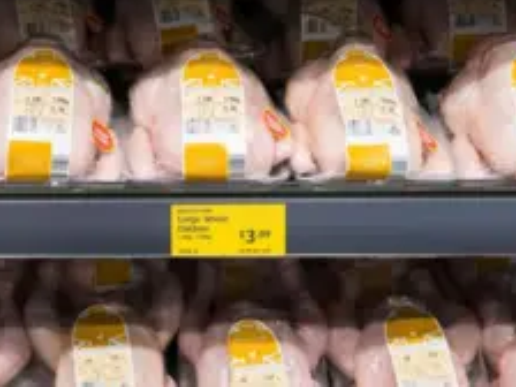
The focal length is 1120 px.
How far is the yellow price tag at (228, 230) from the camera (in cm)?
128.6
